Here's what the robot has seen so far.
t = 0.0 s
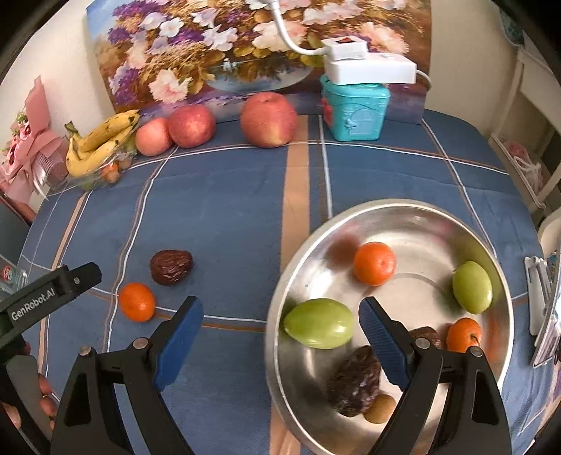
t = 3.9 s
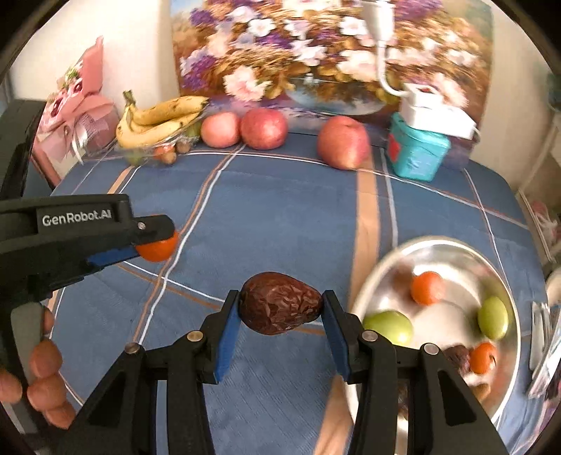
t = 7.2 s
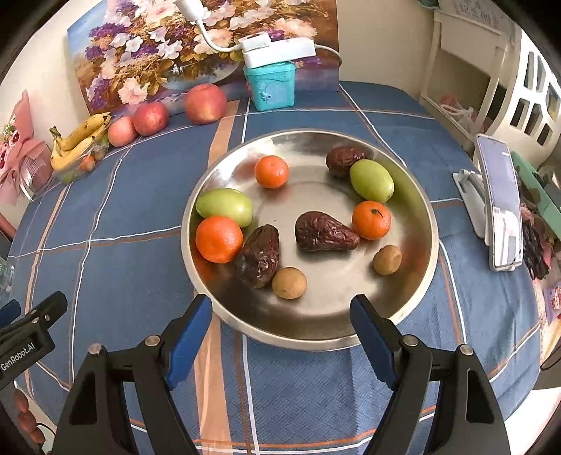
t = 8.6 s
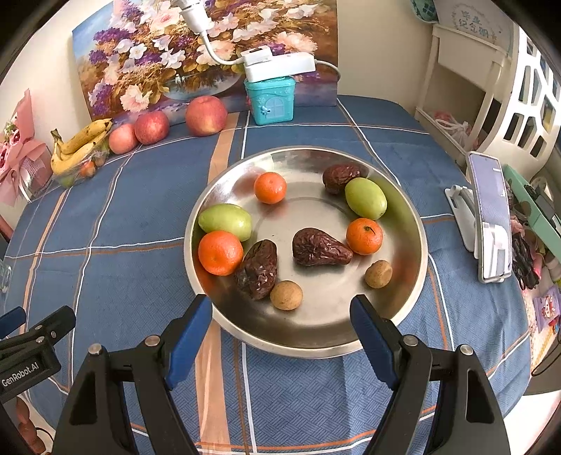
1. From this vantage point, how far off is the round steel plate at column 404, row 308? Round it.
0.14 meters.
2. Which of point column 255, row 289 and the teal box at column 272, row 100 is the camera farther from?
The teal box at column 272, row 100.
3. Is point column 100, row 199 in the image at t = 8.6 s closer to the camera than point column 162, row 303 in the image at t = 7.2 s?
No.
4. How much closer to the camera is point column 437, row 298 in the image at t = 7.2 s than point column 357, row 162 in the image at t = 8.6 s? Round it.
0.08 meters.
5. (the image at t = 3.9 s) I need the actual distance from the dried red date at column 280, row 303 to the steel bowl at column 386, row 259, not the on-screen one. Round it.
0.12 meters.
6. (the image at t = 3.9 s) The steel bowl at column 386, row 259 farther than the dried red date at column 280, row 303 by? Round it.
0.07 meters.
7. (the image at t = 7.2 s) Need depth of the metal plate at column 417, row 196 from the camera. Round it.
0.18 meters.
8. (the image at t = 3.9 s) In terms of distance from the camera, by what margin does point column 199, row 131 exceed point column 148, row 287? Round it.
0.13 meters.
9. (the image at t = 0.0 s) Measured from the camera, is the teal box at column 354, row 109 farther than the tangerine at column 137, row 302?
Yes.
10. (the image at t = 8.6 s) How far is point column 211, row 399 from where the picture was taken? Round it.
0.14 meters.
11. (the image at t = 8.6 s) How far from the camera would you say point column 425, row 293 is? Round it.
0.17 meters.
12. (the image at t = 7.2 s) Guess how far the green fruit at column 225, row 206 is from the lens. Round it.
0.18 meters.
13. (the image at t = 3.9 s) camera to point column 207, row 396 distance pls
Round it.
0.15 meters.
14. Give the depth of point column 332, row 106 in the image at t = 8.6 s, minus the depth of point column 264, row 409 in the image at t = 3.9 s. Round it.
0.24 meters.
